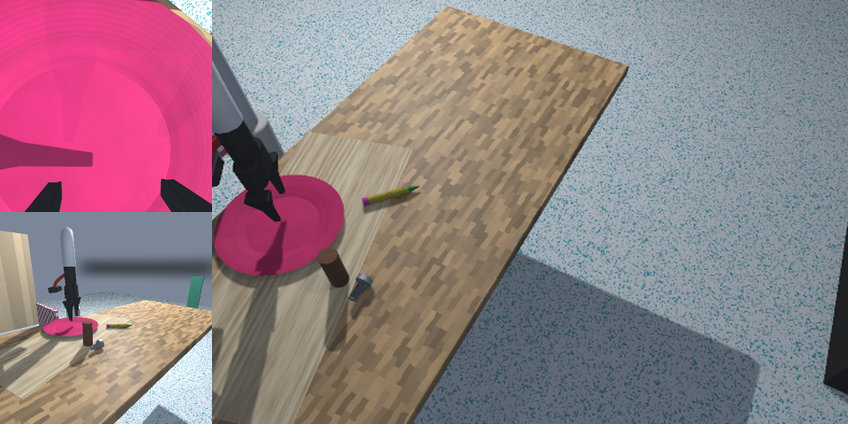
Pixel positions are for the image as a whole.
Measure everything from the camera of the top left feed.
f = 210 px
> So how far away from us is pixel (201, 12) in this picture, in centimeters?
88.5 centimeters
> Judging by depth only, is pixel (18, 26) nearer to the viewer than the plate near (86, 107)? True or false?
true
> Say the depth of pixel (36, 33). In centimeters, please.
14.3 centimeters
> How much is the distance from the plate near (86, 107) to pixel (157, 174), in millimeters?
80 millimeters
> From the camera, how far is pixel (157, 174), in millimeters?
176 millimeters
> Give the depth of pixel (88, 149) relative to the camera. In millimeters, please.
166 millimeters
